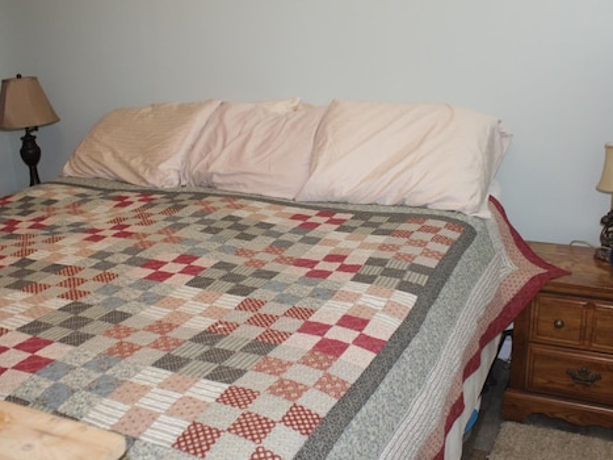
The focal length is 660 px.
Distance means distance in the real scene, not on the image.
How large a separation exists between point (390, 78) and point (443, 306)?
122 centimetres

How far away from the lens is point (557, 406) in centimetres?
218

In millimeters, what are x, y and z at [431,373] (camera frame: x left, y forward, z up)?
(-273, 1444, -314)

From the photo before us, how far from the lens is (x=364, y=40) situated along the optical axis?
8.36ft

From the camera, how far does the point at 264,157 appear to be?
2.44 meters

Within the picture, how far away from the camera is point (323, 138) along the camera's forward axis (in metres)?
2.35

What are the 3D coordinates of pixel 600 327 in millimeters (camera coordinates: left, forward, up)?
(-923, 2071, -307)

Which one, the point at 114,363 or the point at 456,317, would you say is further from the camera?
the point at 456,317

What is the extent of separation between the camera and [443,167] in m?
2.15

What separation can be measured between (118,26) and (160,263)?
1712 mm

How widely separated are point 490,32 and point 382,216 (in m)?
0.82

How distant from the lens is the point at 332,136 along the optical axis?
2.34 metres

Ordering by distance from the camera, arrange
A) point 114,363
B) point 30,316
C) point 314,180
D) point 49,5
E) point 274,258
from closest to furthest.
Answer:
point 114,363, point 30,316, point 274,258, point 314,180, point 49,5

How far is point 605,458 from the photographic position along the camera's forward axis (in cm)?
206

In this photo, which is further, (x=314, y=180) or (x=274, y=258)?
(x=314, y=180)

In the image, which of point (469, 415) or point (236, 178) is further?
point (236, 178)

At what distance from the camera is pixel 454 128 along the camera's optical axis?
7.34ft

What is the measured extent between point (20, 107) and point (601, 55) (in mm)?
2427

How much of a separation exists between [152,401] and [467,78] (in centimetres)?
178

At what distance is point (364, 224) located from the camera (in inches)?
79.7

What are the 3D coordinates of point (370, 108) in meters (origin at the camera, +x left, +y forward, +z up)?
(-0.24, 2.40, 0.44)

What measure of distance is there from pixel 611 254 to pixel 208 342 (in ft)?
4.77

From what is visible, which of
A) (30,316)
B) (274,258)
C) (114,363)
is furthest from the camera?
(274,258)
